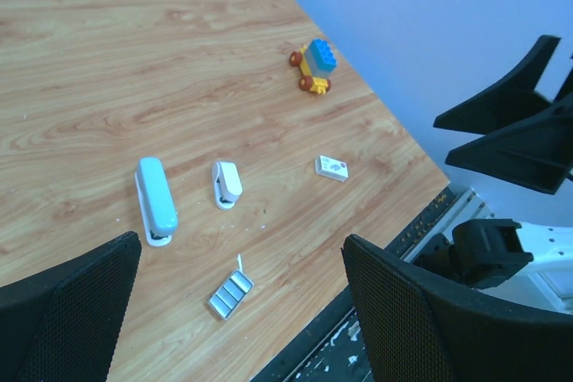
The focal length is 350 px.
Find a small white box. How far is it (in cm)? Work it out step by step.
Position in the image: (330, 167)
Edges: (315, 163), (348, 173)
Span in the image = sqrt((348 - 315)^2 + (173 - 163)^2) = 34 px
Actual span ≈ 6.0 cm
Distance from the camera = focal length * actual span / span in the image = 350 * 6.0 / 34 = 61.8 cm
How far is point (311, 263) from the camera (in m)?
0.491
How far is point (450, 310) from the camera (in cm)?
7.2
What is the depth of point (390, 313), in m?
0.100
